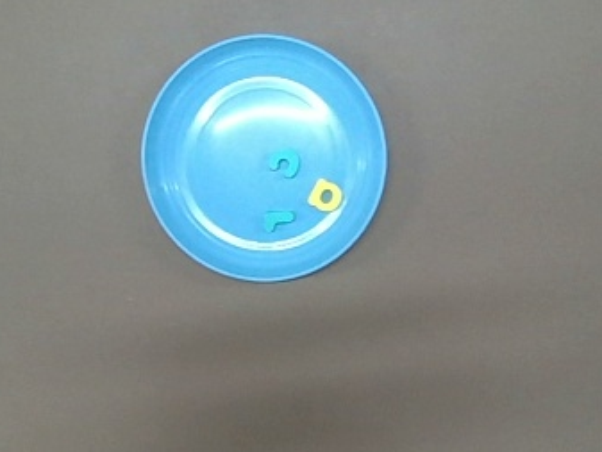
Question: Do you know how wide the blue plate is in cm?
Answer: 19.7

